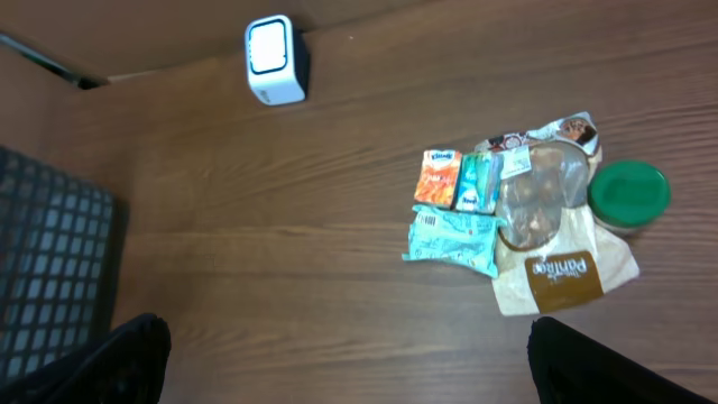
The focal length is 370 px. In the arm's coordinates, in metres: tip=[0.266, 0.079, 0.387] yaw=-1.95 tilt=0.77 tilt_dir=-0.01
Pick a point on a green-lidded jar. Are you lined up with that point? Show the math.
Green-lidded jar: at (629, 189)
Spot straight below the gripper: (463, 310)
Error right in the picture ≈ 0.173 m
Error up in the picture ≈ 0.116 m
Picture right, in the arm's axes = (cos(yaw), sin(yaw)) = (cos(-1.95), sin(-1.95)) = (-0.370, -0.929)
Picture up, in the arm's axes = (-sin(yaw), cos(yaw)) = (0.929, -0.370)
Move = error right * picture right + error up * picture up = 0.173 * (-0.370, -0.929) + 0.116 * (0.929, -0.370) = (0.044, -0.204) m
Goal = tip + move = (0.266, 0.079) + (0.044, -0.204) = (0.310, -0.125) m
Distance to move = sqrt(0.044^2 + (-0.204)^2) = 0.209 m
Lined up (within 0.02 m)? 0.209 >= 0.02, so no
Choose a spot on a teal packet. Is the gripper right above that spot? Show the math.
Teal packet: at (452, 236)
Spot straight below the gripper: (463, 310)
Error right in the picture ≈ -0.005 m
Error up in the picture ≈ 0.091 m
Picture right, in the arm's axes = (cos(yaw), sin(yaw)) = (cos(-1.95), sin(-1.95)) = (-0.370, -0.929)
Picture up, in the arm's axes = (-sin(yaw), cos(yaw)) = (0.929, -0.370)
Move = error right * picture right + error up * picture up = -0.005 * (-0.370, -0.929) + 0.091 * (0.929, -0.370) = (0.086, -0.029) m
Goal = tip + move = (0.266, 0.079) + (0.086, -0.029) = (0.352, 0.050) m
Distance to move = sqrt(0.086^2 + (-0.029)^2) = 0.091 m
Lined up (within 0.02 m)? 0.091 >= 0.02, so no
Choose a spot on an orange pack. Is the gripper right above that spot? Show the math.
Orange pack: at (442, 161)
Spot straight below the gripper: (463, 310)
Error right in the picture ≈ -0.011 m
Error up in the picture ≈ 0.194 m
Picture right, in the arm's axes = (cos(yaw), sin(yaw)) = (cos(-1.95), sin(-1.95)) = (-0.370, -0.929)
Picture up, in the arm's axes = (-sin(yaw), cos(yaw)) = (0.929, -0.370)
Move = error right * picture right + error up * picture up = -0.011 * (-0.370, -0.929) + 0.194 * (0.929, -0.370) = (0.184, -0.062) m
Goal = tip + move = (0.266, 0.079) + (0.184, -0.062) = (0.450, 0.017) m
Distance to move = sqrt(0.184^2 + (-0.062)^2) = 0.194 m
Lined up (within 0.02 m)? 0.194 >= 0.02, so no
